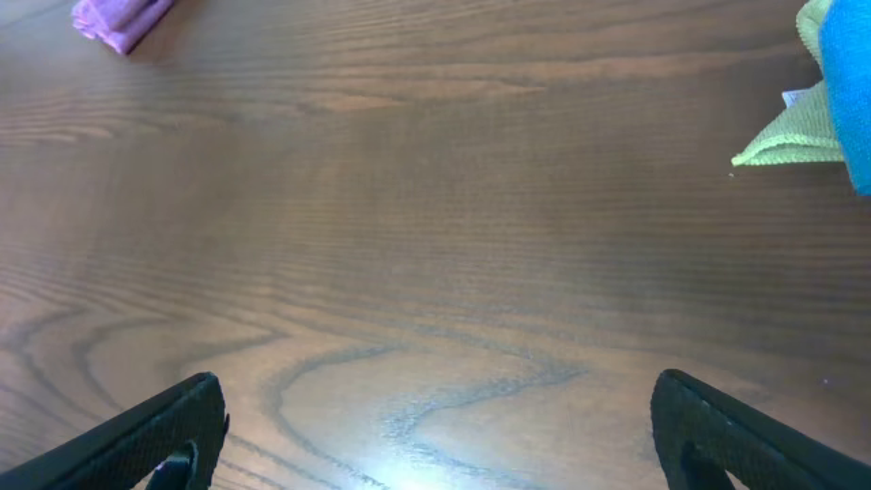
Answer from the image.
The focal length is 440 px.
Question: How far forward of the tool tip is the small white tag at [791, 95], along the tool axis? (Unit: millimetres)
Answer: 179 mm

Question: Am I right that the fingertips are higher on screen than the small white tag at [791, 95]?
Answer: No

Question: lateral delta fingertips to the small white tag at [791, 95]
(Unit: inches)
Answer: Right 7.6 in

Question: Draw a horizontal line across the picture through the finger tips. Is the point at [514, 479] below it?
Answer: Yes

